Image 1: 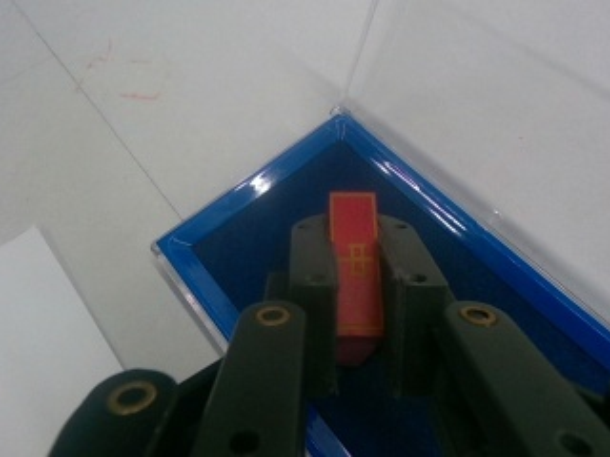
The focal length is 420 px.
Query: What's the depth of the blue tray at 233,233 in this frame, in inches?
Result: That's 5.4 inches.
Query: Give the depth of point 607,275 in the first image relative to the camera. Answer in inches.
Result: 5.4 inches, roughly.
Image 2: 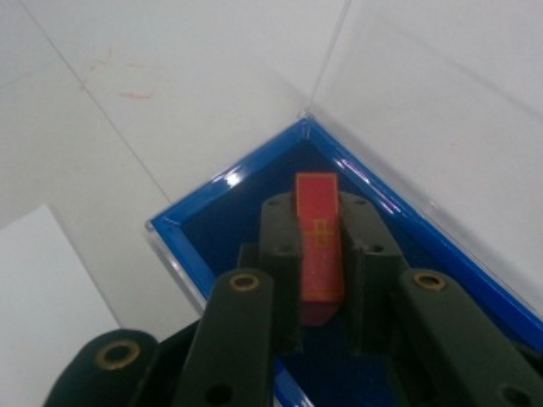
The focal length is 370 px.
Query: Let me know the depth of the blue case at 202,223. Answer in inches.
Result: 5.7 inches, roughly.
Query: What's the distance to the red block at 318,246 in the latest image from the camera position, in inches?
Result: About 3.5 inches.
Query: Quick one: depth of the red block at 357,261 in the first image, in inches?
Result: The camera is 3.6 inches from the red block at 357,261 in the first image.
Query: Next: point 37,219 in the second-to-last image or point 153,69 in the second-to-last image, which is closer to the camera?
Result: Point 37,219 in the second-to-last image, I think.
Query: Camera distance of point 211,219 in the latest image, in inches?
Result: 5.7 inches or so.
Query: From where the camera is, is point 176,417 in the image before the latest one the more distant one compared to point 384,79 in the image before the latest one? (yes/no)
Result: no
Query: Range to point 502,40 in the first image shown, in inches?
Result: I'd estimate 7.5 inches.
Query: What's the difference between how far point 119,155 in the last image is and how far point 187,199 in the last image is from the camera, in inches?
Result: It's 1.4 inches deeper.
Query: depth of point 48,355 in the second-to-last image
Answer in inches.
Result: Looks like 5.5 inches.
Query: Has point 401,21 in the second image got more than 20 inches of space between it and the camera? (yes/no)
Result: no
